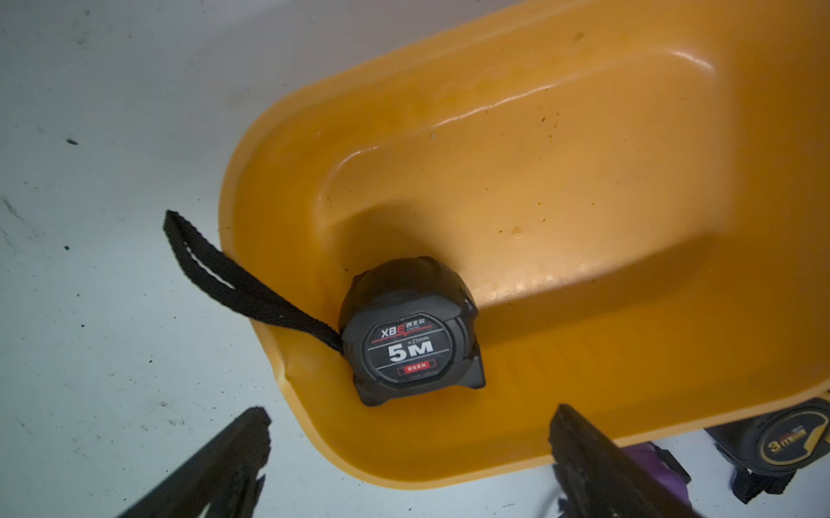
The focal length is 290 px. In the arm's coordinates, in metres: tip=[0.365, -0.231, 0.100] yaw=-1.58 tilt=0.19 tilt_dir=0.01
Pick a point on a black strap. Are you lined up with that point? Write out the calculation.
Black strap: at (249, 297)
Going straight down, the gripper lands at: (410, 343)
Gap right in the image ~ -0.059 m
Gap up in the image ~ 0.032 m
Image right, in the arm's axes = (cos(yaw), sin(yaw)) = (cos(-1.58), sin(-1.58)) = (-0.009, -1.000)
Image up, in the arm's axes = (-sin(yaw), cos(yaw)) = (1.000, -0.009)
Move = gap right * image right + gap up * image up = -0.059 * (-0.009, -1.000) + 0.032 * (1.000, -0.009) = (0.033, 0.059) m
Target = tip + move = (0.365, -0.231) + (0.033, 0.059) = (0.398, -0.172) m
Length of the move = sqrt(0.033**2 + 0.059**2) = 0.068 m
Lined up (within 0.02 m)? 0.068 >= 0.02, so no
